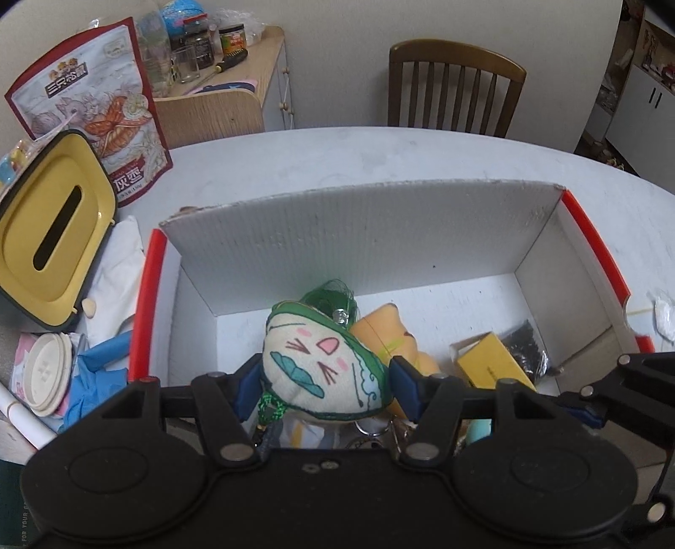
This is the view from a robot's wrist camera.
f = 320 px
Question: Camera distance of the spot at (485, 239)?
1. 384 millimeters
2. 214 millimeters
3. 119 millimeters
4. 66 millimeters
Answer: 2

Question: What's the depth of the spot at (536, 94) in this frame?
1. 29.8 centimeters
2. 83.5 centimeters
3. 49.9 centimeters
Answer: 2

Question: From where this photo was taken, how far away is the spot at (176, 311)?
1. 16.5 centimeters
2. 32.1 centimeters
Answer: 1

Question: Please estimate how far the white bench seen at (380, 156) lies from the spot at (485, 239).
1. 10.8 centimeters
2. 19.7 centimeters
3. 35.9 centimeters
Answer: 2

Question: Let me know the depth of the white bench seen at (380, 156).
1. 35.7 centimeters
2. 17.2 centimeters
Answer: 1

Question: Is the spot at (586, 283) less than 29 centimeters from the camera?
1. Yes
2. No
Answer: 1

